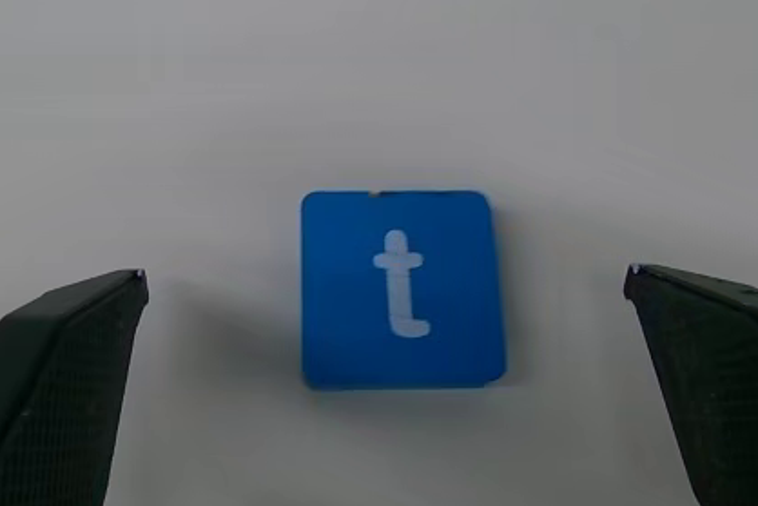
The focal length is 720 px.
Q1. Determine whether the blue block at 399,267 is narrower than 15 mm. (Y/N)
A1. N

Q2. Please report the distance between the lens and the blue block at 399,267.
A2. 4.5 in

